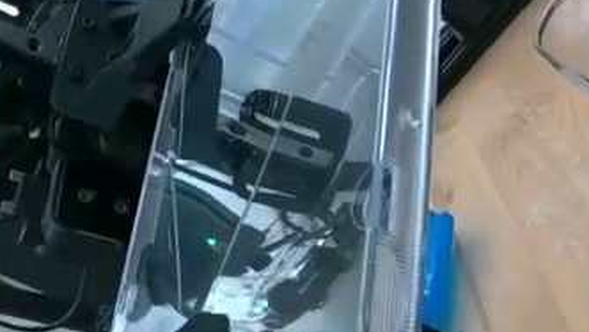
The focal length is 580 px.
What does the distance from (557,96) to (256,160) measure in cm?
39.1

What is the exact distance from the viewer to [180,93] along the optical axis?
0.211 m

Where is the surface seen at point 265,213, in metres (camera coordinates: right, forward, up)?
(-0.008, 0.143, -0.012)

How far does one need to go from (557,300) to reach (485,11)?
35.8 cm

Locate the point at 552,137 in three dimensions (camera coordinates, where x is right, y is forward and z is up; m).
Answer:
(0.192, 0.455, 0.020)

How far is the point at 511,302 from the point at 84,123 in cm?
29.3

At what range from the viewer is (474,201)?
49.3cm

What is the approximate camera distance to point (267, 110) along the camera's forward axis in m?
0.161

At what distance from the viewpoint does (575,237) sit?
0.375 m

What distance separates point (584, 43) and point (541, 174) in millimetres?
124

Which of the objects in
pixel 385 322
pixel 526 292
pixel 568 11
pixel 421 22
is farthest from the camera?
pixel 568 11

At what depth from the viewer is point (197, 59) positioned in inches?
8.37

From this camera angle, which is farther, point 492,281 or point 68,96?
point 492,281

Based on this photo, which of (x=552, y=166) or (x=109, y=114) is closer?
(x=109, y=114)

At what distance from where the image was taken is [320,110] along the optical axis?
0.139 m

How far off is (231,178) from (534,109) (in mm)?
400

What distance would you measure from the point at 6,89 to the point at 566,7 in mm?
476

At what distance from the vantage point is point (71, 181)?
0.267 metres

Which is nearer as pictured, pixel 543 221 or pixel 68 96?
pixel 68 96

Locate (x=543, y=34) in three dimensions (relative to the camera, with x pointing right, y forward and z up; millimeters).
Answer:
(221, 552, 116)

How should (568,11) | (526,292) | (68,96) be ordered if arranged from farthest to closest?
(568,11) > (526,292) > (68,96)

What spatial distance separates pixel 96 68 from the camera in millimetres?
248

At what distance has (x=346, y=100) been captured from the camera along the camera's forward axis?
0.130m
